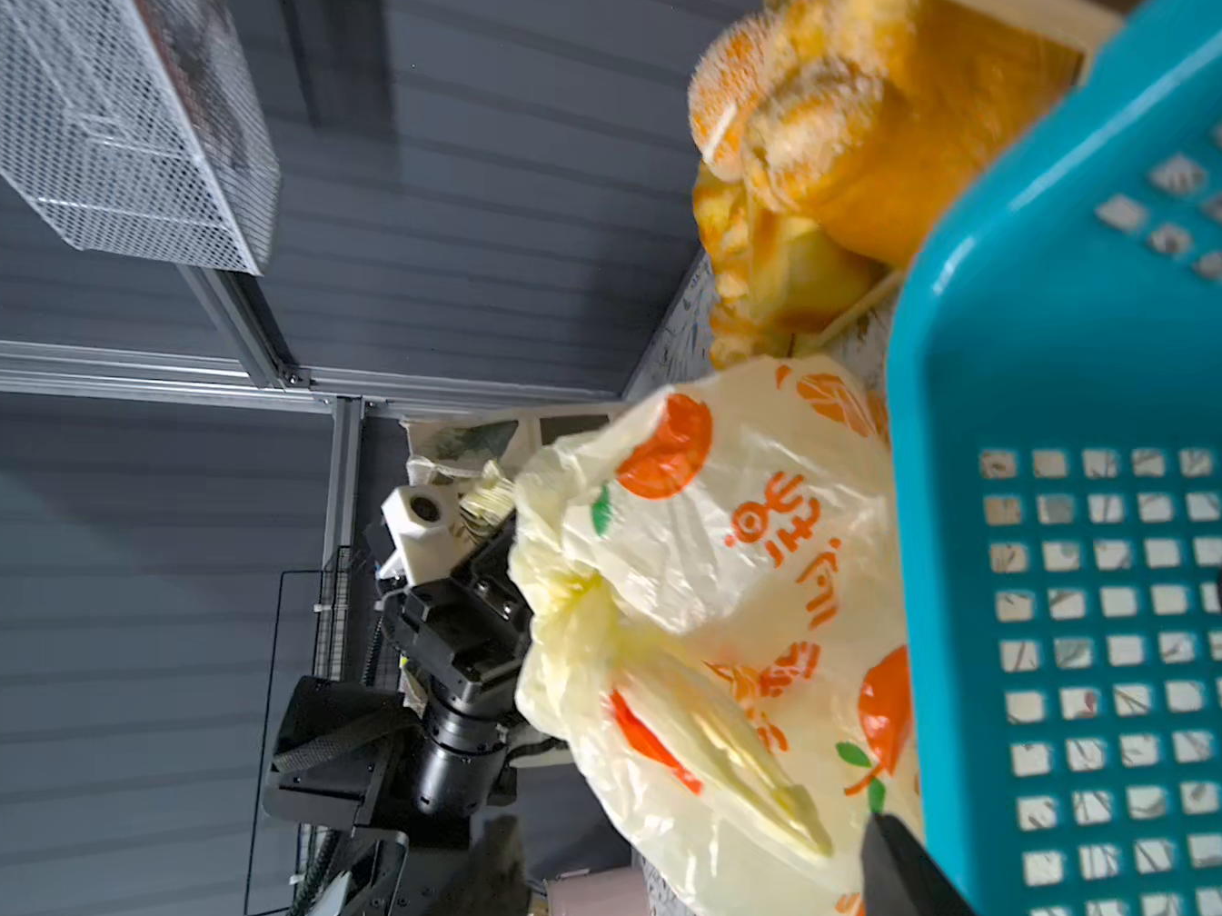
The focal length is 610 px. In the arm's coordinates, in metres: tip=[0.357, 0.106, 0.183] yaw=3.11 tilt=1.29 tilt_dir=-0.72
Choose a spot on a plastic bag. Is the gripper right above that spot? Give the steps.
Plastic bag: at (708, 534)
Spot straight below the gripper: (1220, 775)
Error right in the image ≈ -0.090 m
Error up in the image ≈ 0.059 m
Image right, in the arm's axes = (cos(yaw), sin(yaw)) = (cos(3.11), sin(3.11)) = (-1.000, 0.032)
Image up, in the arm's axes = (-sin(yaw), cos(yaw)) = (-0.032, -1.000)
Move = error right × image right + error up × image up = -0.090 × (-1.000, 0.032) + 0.059 × (-0.032, -1.000) = (0.088, -0.062) m
Target = tip + move = (0.357, 0.106) + (0.088, -0.062) = (0.445, 0.044) m
Distance to move = √(0.088² + (-0.062)²) = 0.108 m
Lined up (within 0.02 m)? 0.108 ≥ 0.02, so no
